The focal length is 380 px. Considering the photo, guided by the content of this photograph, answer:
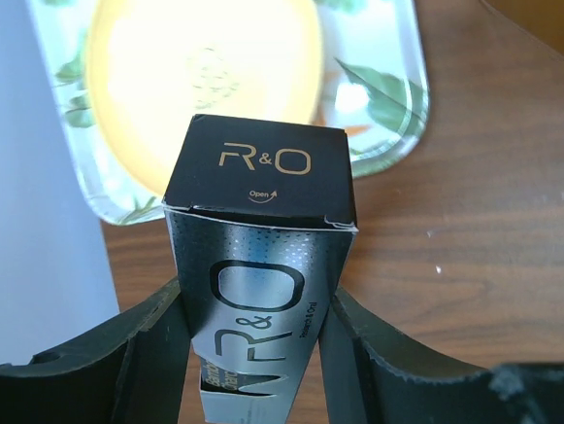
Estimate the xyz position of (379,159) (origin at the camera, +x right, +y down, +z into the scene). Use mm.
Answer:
(65, -35, 254)

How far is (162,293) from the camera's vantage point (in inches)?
4.48

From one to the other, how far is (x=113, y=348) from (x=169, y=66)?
0.275 metres

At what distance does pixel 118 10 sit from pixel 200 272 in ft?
0.935

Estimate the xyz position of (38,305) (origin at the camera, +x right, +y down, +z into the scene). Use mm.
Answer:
(-226, 87, 343)

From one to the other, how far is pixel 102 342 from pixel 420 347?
0.067 m

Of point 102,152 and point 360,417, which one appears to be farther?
point 102,152

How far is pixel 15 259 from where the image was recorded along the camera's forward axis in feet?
1.085

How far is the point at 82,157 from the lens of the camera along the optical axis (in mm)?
352

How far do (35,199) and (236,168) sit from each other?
0.342 meters

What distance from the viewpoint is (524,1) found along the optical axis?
0.190 meters

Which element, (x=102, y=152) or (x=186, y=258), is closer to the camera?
(x=186, y=258)

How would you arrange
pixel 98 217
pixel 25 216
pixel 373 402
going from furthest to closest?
pixel 98 217, pixel 25 216, pixel 373 402

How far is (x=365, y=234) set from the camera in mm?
278

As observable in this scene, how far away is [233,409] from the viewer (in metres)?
0.164

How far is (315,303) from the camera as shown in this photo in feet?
0.353

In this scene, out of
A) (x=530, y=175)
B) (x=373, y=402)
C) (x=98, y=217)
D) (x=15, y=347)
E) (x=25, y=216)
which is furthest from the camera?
(x=98, y=217)

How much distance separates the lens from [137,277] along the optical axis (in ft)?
1.207

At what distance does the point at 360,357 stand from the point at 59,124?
1.321 ft

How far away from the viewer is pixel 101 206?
353mm

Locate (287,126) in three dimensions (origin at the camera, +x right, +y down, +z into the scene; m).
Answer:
(0.002, -0.024, 0.106)

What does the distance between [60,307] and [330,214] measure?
0.368 metres

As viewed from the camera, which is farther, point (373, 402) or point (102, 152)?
point (102, 152)
